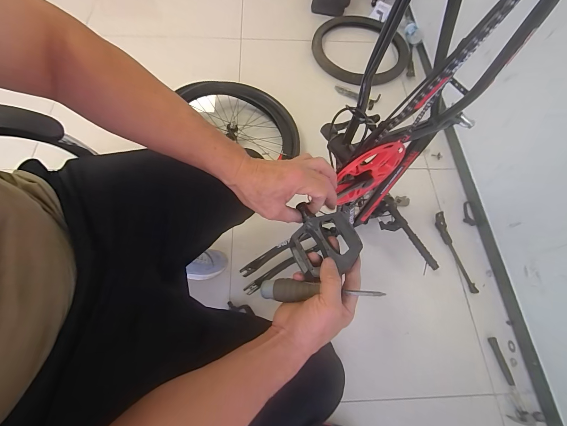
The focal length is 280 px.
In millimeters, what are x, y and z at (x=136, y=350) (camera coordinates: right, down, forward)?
(-181, 169, 341)

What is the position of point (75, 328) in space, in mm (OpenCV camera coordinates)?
(-247, 137, 329)

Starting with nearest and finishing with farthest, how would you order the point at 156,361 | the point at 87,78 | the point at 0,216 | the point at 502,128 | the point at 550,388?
the point at 0,216, the point at 87,78, the point at 156,361, the point at 550,388, the point at 502,128

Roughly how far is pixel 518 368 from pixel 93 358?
1077 mm

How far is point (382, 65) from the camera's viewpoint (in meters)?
1.33

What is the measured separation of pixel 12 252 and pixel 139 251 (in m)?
0.16

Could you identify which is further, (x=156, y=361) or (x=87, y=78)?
(x=156, y=361)

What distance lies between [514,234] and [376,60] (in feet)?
2.58

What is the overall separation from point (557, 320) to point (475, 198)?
44.8cm

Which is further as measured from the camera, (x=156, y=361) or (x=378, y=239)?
(x=378, y=239)

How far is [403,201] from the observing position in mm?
1048

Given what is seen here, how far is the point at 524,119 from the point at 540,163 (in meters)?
0.15

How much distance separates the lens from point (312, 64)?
133.5 cm

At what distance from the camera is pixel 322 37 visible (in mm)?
1409

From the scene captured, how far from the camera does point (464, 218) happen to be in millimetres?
1010

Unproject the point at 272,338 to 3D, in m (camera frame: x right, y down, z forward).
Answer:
(-0.014, 0.151, 0.332)

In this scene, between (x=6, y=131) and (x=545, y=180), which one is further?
(x=545, y=180)

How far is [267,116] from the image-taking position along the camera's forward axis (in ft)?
3.83

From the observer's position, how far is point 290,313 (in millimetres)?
348

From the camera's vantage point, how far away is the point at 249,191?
35.7cm

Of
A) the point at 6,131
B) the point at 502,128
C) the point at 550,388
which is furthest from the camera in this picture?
the point at 502,128

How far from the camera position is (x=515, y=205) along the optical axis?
0.87m

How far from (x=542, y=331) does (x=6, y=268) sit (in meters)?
1.15
